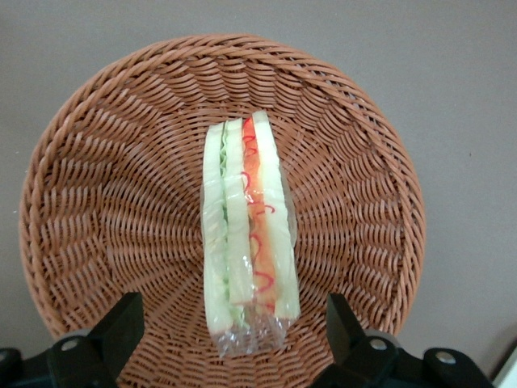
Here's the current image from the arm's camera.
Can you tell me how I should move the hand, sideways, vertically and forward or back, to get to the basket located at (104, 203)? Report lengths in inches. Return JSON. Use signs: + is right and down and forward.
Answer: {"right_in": -4.7, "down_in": -1.2, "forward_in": 4.3}
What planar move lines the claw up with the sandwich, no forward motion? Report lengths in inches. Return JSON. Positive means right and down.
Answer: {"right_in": 0.2, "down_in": -1.3}
